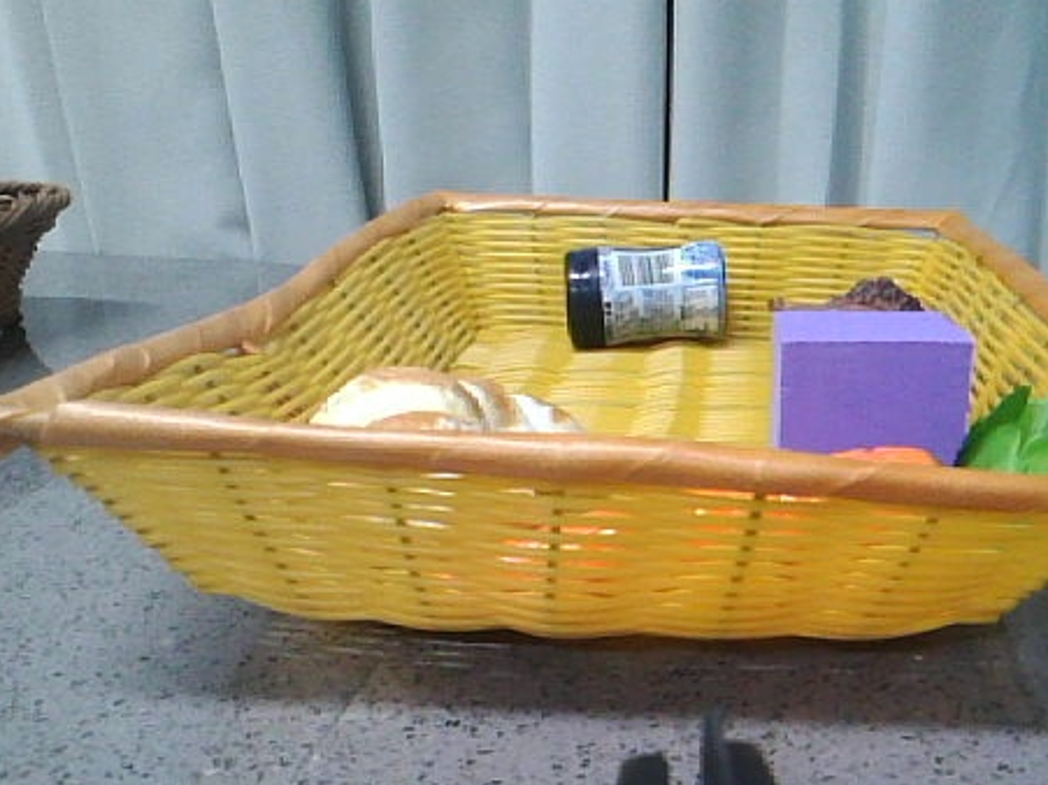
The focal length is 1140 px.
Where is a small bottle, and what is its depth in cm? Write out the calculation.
Pixel: (630, 296)
Edge pixels: (569, 298), (724, 291)
Span in the image = √((724 - 569)² + (298 - 291)²) = 155 px
True span ≈ 7.6 cm
Distance = focal length · true span / span in the image = 1140 · 7.6 / 155 = 55.9 cm
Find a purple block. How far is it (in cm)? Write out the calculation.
Pixel: (863, 379)
Edge pixels: (777, 383), (970, 388)
Span in the image = √((970 - 777)² + (388 - 383)²) = 193 px
True span ≈ 6.0 cm
Distance = focal length · true span / span in the image = 1140 · 6.0 / 193 = 35.4 cm
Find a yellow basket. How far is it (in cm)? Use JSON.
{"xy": [658, 523], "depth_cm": 26.4}
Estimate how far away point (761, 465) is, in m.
0.251
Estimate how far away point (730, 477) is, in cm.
25.1
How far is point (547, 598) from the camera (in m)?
0.282
